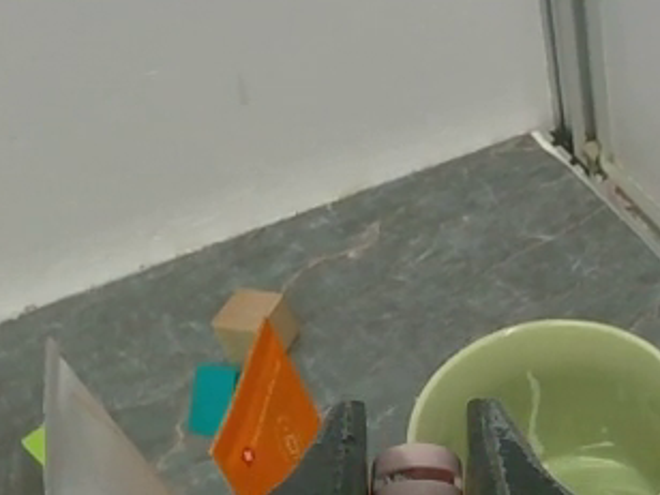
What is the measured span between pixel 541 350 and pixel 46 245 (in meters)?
0.406

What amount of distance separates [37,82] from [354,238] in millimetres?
208

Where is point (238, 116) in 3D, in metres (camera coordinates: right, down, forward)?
(-0.056, -0.083, 0.610)

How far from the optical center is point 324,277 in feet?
1.838

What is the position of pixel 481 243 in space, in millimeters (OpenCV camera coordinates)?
(90, -2, 545)

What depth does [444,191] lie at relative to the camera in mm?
600

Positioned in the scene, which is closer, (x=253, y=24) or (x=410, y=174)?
(x=253, y=24)

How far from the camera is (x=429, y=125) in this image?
0.641 m

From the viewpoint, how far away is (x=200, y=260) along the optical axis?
60.9 cm

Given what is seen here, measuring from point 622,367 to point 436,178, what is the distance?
0.325 metres

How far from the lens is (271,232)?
24.14 inches

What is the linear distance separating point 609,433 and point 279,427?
15.2cm

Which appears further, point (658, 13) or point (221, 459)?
point (658, 13)

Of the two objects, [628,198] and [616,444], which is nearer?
[616,444]

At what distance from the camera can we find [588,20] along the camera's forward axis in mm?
598

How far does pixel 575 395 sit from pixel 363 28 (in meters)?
0.341

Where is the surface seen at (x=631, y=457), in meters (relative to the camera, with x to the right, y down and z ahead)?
(0.112, 0.078, 0.329)

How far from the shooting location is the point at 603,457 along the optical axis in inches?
13.63

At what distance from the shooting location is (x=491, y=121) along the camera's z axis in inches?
25.57

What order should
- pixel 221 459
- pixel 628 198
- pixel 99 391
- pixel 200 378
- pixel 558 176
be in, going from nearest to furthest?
1. pixel 221 459
2. pixel 200 378
3. pixel 99 391
4. pixel 558 176
5. pixel 628 198

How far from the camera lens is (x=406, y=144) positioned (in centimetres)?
64.4

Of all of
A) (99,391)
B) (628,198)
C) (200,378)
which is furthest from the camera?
(628,198)
